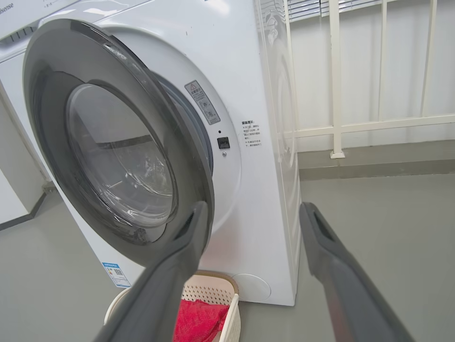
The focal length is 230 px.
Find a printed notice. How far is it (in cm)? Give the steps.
Position in the image: (251, 128)
Opposite edges: (249, 120), (253, 146)
Size in the image = √((253 - 249)² + (146 - 120)²) = 26 px
Physical size ≈ 4.8 cm
Distance from the camera = focal length · physical size / size in the image = 230 · 4.8 / 26 = 42.5 cm
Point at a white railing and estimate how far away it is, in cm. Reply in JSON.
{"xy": [323, 131], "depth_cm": 134.0}
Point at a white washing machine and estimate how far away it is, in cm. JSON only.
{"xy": [152, 83], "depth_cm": 29.6}
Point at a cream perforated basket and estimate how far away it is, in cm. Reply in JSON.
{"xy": [211, 288], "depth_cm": 62.1}
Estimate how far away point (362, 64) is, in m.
1.196
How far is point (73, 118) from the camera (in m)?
0.508
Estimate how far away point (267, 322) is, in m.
0.624
